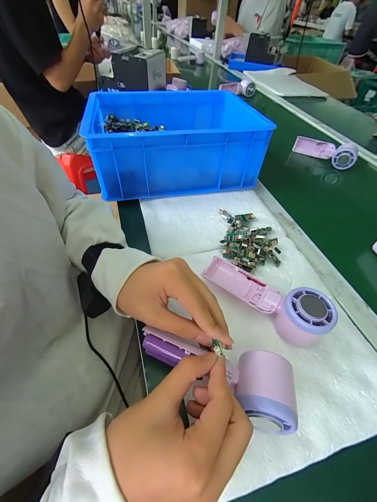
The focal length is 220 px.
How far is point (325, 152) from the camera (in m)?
0.613
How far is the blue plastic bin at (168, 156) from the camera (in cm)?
49.2
